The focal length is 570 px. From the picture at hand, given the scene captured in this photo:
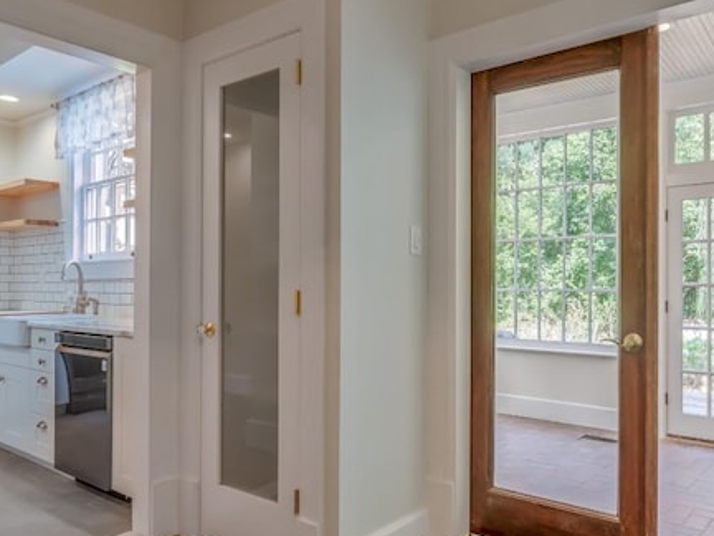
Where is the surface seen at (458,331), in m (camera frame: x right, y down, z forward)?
(0.46, 0.29, 2.51)

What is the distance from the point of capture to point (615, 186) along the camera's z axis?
89.9 inches

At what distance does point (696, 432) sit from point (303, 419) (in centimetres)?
354

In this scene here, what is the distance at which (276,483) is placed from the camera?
2.40 m

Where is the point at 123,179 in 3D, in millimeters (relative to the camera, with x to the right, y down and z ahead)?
(-1716, -649, 4466)

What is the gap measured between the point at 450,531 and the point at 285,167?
173cm

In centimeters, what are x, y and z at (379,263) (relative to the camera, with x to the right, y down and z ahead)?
(10, -2, 234)

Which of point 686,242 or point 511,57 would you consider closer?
point 511,57

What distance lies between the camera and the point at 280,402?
7.77 feet

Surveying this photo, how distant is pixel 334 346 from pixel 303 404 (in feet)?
0.94

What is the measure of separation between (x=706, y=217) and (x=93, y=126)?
463 cm

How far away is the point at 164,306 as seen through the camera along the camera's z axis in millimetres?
2742

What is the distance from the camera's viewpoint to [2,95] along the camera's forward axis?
16.2 feet

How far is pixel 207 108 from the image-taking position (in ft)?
9.03

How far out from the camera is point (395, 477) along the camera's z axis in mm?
2388

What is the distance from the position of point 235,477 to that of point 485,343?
127cm

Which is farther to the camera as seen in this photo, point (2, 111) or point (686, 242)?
point (2, 111)

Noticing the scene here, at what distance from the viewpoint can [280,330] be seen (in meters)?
2.38

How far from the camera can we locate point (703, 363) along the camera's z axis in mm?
4183

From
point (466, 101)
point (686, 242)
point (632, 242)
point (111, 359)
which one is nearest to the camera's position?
point (632, 242)

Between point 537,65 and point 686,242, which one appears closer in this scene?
point 537,65

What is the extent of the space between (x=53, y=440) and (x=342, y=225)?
2.63 metres

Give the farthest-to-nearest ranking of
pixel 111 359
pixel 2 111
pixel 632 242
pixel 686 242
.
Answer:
pixel 2 111 > pixel 686 242 > pixel 111 359 > pixel 632 242
